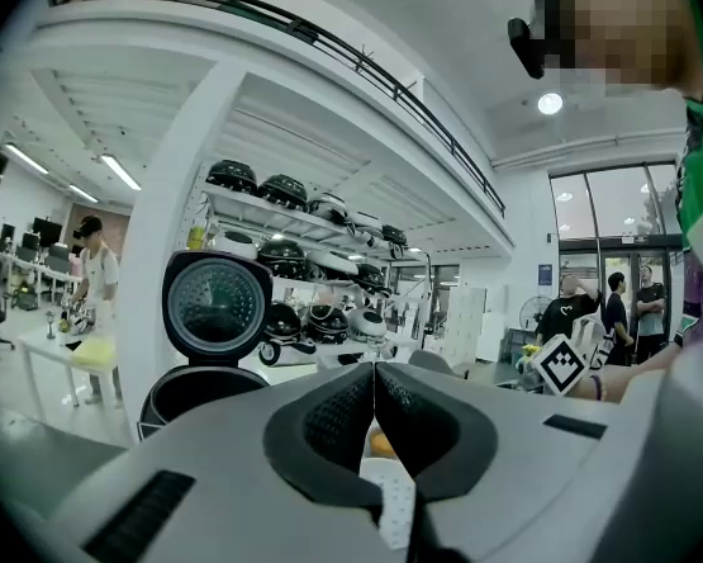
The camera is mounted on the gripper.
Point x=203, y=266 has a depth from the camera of 40 centimetres.
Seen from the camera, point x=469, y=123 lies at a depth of 305 centimetres.
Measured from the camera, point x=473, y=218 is 244 centimetres away.
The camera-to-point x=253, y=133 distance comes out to 168 centimetres.
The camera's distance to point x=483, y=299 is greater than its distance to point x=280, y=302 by 255 centimetres.
